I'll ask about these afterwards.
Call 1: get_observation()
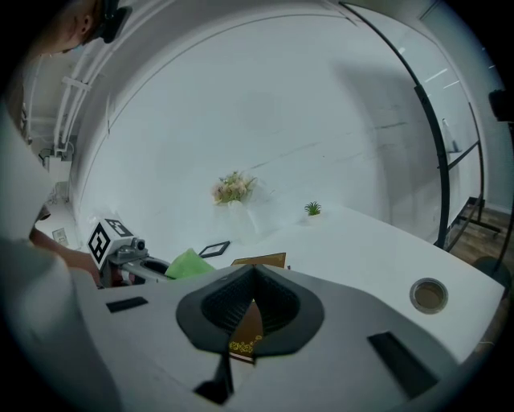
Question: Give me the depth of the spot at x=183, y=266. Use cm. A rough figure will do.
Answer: 16 cm

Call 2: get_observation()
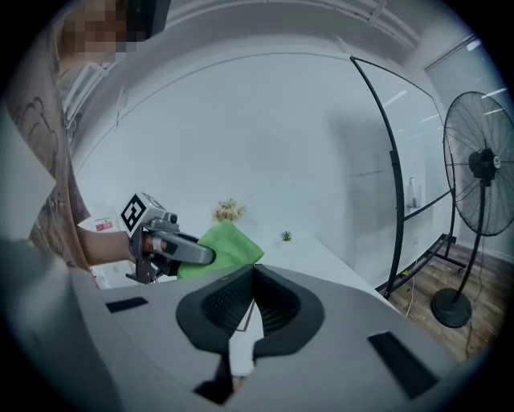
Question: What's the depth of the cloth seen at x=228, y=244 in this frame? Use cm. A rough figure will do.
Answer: 19 cm

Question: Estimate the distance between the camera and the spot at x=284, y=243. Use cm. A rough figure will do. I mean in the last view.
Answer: 62 cm

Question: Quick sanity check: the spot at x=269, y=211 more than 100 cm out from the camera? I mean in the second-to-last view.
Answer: nope

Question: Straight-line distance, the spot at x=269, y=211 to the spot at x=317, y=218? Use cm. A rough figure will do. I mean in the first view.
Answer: 21 cm

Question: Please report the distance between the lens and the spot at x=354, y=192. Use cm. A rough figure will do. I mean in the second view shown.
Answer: 66 cm

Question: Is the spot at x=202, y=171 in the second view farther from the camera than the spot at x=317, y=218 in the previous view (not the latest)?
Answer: yep

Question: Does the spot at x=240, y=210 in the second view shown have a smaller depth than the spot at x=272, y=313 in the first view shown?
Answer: nope

